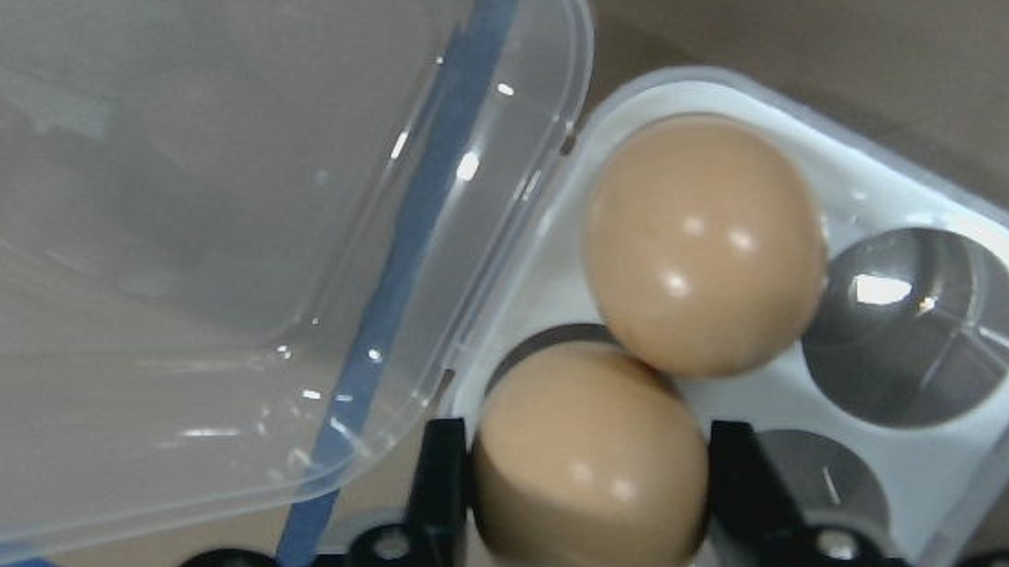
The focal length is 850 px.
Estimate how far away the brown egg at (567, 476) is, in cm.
14.0
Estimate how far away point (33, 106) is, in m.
0.181
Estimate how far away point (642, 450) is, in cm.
13.7
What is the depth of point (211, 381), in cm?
20.2
